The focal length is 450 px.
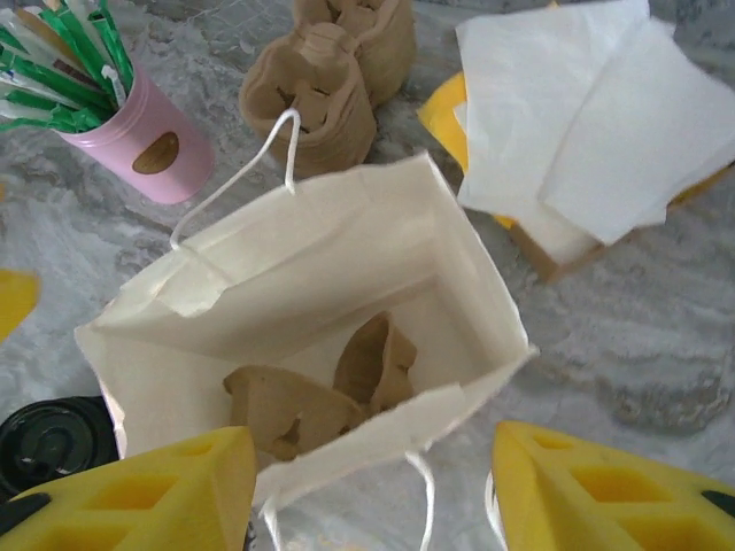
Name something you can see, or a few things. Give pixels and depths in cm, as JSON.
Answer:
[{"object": "yellow holder", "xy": [442, 109], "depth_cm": 45.5}, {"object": "brown pulp cup carrier", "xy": [331, 394], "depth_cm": 33.4}, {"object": "pink cup", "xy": [151, 150], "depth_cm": 46.6}]

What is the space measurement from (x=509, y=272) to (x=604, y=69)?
23.2 cm

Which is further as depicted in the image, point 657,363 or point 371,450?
point 657,363

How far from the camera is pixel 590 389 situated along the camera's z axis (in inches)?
17.01

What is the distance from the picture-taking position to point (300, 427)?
1.065 feet

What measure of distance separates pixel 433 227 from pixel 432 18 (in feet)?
1.31

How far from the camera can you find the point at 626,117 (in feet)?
1.45

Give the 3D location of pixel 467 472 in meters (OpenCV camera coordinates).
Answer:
(0.095, 0.189, 0.429)

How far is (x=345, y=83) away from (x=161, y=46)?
0.38 meters

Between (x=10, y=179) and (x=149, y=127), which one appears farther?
(x=10, y=179)

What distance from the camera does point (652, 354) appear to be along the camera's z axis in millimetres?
432

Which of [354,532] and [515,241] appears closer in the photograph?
[354,532]

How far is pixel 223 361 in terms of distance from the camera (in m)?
0.38

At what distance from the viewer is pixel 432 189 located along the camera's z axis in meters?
0.26

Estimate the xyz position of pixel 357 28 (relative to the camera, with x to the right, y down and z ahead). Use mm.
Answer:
(-12, -260, 466)

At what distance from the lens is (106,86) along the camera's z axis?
42.2 cm

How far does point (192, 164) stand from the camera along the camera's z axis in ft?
1.72

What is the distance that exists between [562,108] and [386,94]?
0.613 ft
